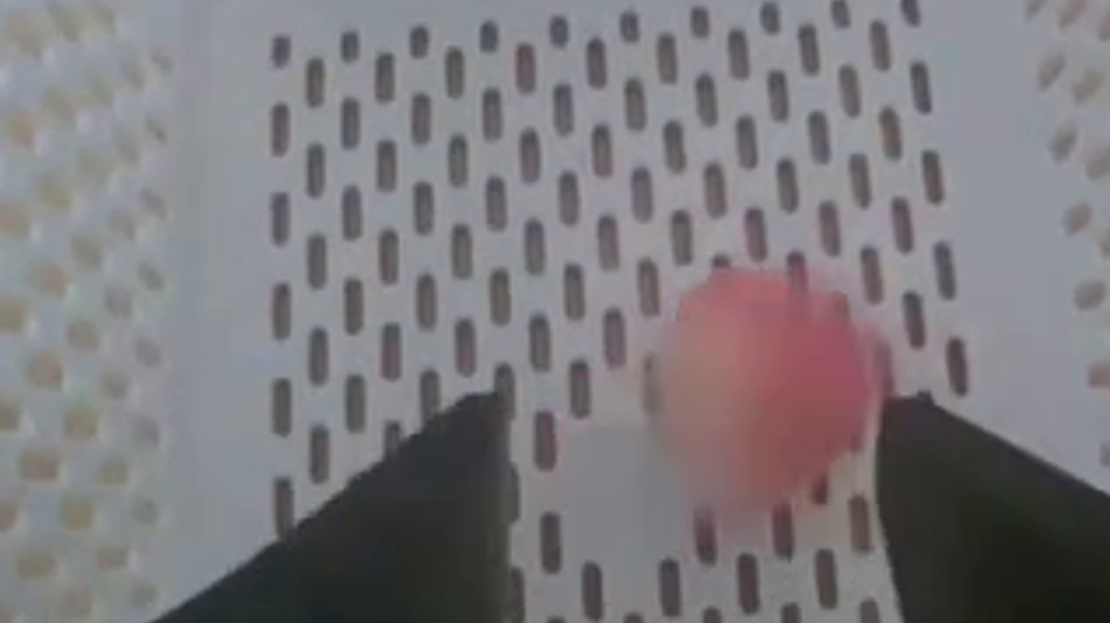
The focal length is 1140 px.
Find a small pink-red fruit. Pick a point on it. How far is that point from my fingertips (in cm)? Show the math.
Where the fingertips would meet: at (672, 469), depth ≈ 10.9 cm
Small pink-red fruit: at (768, 390), depth ≈ 16.3 cm
Ahead = object depth - fingertip depth = 16.3 - 10.9 = 5.4 cm
Right of the fingertips ≈ 1.9 cm
Down from the fingertips ≈ -0.2 cm
Distance = √(ahead² + right² + down²) = √(5.4² + 1.9² + (-0.2)²) = 5.7 cm
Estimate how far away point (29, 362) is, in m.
0.129
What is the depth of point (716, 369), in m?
0.165
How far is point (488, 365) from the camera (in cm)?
17.3
